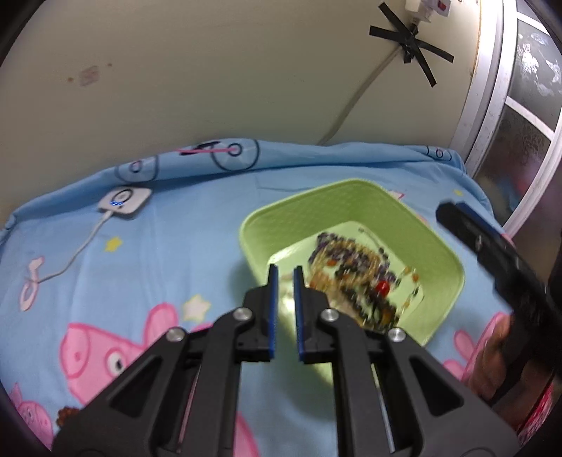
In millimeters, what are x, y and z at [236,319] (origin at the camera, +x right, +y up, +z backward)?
(-18, -37, -76)

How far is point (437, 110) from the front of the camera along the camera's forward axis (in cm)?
34.0

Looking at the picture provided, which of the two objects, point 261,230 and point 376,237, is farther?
point 376,237

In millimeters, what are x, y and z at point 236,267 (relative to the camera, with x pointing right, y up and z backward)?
(-48, -45, -211)

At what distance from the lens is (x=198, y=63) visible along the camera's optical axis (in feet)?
0.685

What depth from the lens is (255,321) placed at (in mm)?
78

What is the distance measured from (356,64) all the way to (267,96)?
152 millimetres

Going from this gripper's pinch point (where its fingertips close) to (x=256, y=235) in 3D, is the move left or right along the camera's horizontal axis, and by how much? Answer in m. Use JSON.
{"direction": "left", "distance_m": 0.024}

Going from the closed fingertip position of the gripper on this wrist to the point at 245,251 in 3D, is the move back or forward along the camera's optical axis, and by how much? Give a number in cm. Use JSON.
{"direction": "forward", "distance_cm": 3.2}

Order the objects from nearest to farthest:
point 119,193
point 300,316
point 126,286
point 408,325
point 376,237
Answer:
point 300,316
point 408,325
point 126,286
point 376,237
point 119,193

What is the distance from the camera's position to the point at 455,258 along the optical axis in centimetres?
16.2

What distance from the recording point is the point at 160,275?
0.196 metres

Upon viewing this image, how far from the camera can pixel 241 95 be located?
10.29 inches

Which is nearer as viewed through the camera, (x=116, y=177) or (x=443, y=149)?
(x=116, y=177)

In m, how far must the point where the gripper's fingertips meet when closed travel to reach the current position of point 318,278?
0.075

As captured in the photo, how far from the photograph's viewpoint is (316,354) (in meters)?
0.066

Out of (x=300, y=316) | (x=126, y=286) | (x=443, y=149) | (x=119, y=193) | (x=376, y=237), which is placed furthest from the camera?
(x=443, y=149)

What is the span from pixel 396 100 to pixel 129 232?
479 mm

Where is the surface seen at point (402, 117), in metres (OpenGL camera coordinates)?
(0.233, 0.205, -0.343)

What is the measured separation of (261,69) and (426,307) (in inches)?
13.42

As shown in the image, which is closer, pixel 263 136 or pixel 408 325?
pixel 408 325

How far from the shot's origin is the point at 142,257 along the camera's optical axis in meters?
0.209

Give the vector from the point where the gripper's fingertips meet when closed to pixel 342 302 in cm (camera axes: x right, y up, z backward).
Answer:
(5.2, -3.6, -4.8)

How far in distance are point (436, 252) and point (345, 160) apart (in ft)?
0.661

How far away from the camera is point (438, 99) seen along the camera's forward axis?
1.052 feet

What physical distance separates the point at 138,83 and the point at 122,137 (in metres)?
0.086

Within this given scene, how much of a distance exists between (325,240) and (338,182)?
65 millimetres
